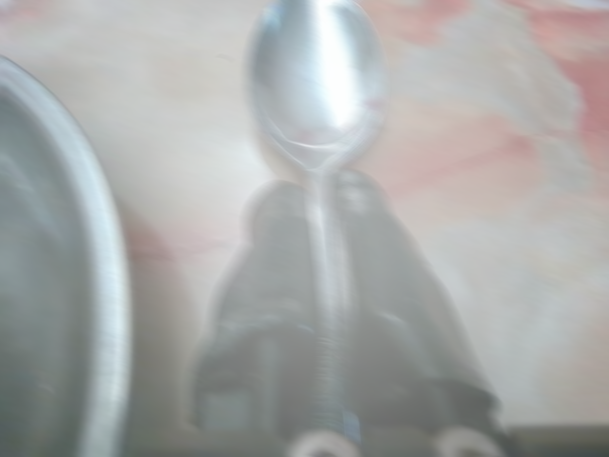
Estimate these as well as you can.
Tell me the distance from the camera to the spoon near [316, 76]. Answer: 10.6 cm
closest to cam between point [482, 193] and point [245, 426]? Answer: Point [245, 426]
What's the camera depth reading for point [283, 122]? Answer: 10.5 cm
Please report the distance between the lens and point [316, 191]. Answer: 9.9 cm
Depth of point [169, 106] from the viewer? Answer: 12.0 cm
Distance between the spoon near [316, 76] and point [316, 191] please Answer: 3.4 cm
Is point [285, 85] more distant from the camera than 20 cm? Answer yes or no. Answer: No
